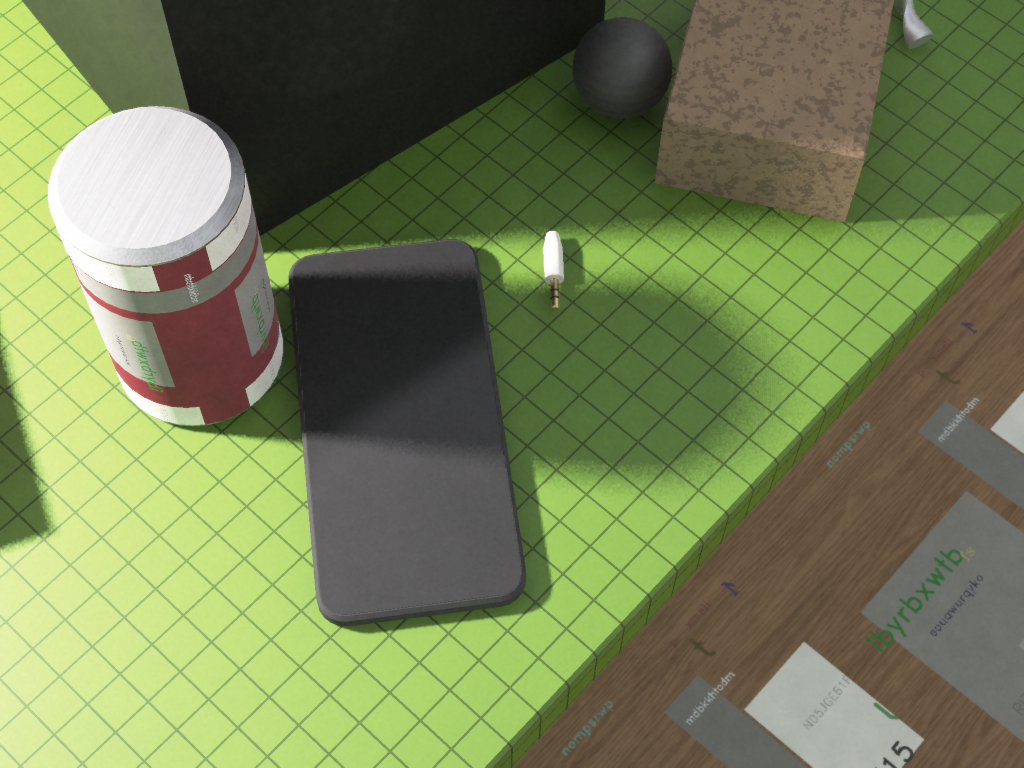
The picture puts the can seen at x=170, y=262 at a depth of 54 centimeters.
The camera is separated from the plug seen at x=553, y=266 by 67 centimeters.
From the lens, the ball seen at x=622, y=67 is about 68 centimeters away.
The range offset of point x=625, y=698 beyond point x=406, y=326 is 67 centimeters.
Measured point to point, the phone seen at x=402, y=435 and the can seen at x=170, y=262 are 13 centimeters apart.
